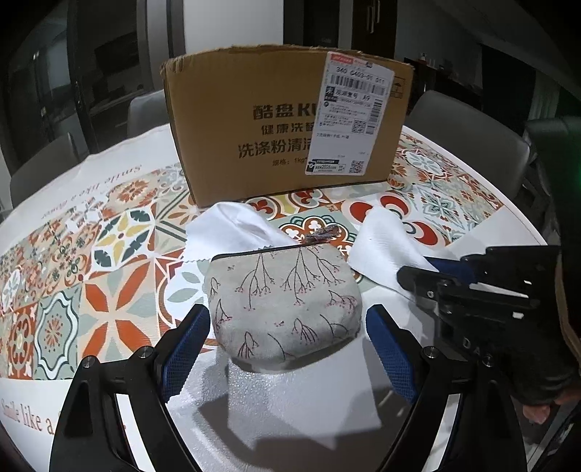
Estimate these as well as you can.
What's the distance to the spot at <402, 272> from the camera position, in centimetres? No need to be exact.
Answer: I'd estimate 14cm.
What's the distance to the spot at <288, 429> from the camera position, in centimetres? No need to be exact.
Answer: I'd estimate 9cm.
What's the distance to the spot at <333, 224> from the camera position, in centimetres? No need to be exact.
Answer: I'd estimate 20cm.
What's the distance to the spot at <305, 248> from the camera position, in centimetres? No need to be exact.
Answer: I'd estimate 17cm.
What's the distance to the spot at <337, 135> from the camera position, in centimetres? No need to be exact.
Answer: I'd estimate 19cm.
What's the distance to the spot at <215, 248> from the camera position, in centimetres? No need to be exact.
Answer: I'd estimate 18cm.
